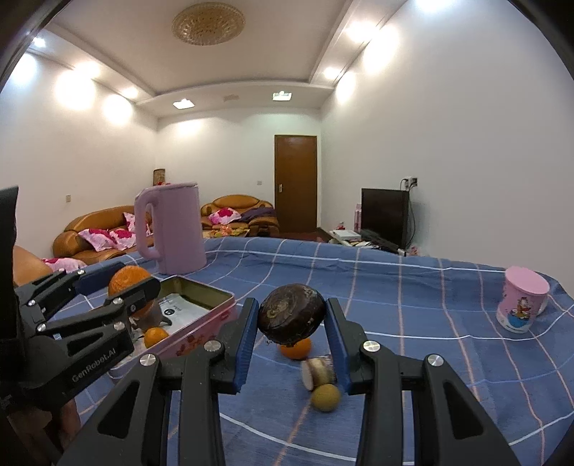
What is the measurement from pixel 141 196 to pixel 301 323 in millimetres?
453

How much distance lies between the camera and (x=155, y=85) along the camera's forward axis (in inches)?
97.50

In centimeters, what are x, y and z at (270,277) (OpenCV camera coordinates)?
(-3.9, 6.6, 45.6)

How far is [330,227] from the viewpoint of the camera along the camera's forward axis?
3966 millimetres

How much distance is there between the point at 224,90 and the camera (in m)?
3.085

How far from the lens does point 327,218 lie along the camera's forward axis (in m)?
4.200

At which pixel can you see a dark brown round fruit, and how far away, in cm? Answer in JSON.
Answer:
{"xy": [292, 314], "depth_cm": 10.6}

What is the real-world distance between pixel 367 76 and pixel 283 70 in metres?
1.505

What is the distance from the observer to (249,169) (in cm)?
423.7

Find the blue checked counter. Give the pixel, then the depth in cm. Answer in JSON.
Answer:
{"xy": [413, 344], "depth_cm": 23.4}

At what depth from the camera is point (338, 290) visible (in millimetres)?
395

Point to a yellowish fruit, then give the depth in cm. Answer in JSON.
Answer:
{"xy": [325, 397], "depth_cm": 15.7}

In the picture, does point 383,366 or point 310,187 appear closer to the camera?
point 383,366

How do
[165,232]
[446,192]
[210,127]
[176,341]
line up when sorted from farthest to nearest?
[210,127]
[446,192]
[165,232]
[176,341]

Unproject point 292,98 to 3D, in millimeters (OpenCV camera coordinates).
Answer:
(65, -2897, 3618)

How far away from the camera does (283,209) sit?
4545 millimetres

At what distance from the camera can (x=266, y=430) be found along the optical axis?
0.449 ft

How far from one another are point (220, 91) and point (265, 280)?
161.45 inches

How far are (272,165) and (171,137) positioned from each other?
7.724 feet

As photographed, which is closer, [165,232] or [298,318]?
[298,318]
